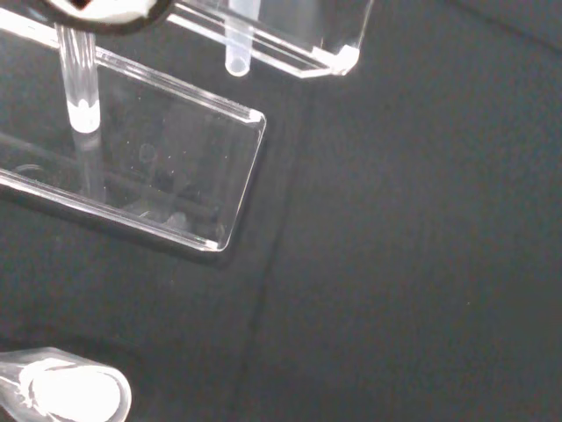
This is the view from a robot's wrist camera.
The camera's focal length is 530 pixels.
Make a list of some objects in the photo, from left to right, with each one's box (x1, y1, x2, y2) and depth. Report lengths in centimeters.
- clear plastic tray: [0, 8, 265, 251], 32.3 cm
- clear test tube: [56, 25, 100, 134], 23.5 cm
- clear plastic tray: [169, 0, 374, 78], 14.9 cm

